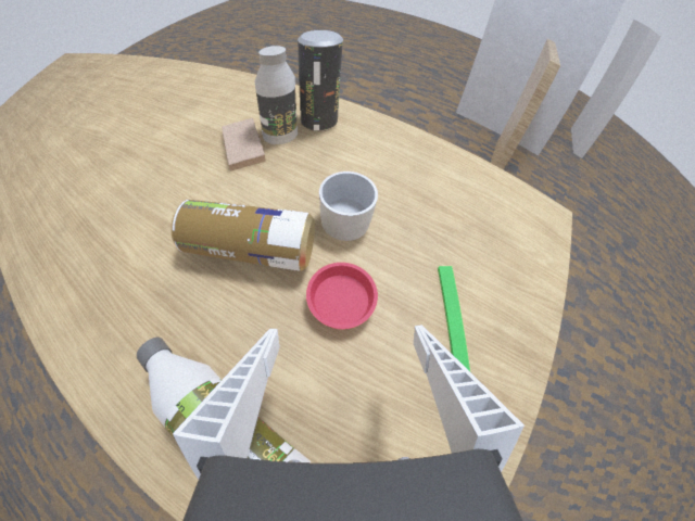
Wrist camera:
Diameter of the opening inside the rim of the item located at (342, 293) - 2 inches
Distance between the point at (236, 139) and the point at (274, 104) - 3 inches
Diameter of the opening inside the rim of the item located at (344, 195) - 2 inches
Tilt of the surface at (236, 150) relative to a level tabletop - 0 degrees
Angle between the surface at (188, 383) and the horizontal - 30 degrees
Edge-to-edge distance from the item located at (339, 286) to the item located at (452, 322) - 3 inches
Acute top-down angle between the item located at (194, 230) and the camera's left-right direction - 7 degrees
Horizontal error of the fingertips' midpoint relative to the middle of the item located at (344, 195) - 6 inches
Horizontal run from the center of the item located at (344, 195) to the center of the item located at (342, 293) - 4 inches
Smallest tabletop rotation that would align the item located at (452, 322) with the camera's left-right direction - 88 degrees
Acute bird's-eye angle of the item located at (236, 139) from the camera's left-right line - 68 degrees
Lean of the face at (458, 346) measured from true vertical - 89 degrees
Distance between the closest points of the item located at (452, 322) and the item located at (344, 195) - 3 inches
